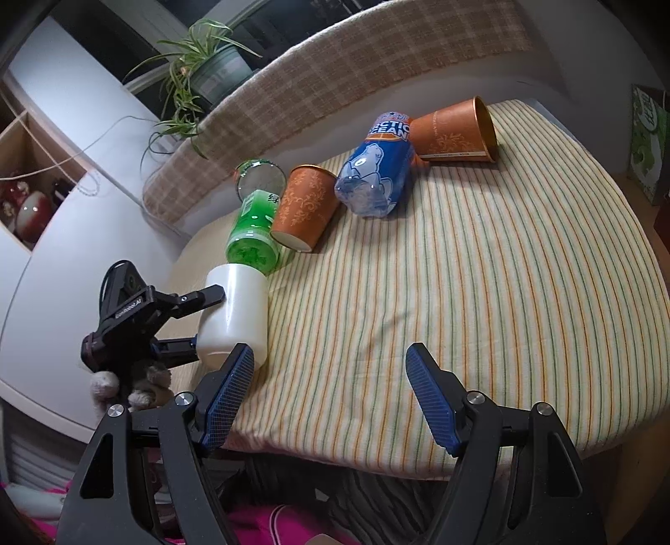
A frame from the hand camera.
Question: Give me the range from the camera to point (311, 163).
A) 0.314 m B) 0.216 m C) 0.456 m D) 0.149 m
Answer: C

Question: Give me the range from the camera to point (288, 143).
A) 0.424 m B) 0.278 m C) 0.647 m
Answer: A

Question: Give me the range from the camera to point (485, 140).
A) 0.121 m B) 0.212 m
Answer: B

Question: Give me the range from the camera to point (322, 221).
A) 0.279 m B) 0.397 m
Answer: A

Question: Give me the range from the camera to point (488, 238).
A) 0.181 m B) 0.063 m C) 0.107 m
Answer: A

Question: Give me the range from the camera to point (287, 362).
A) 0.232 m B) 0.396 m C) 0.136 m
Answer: A

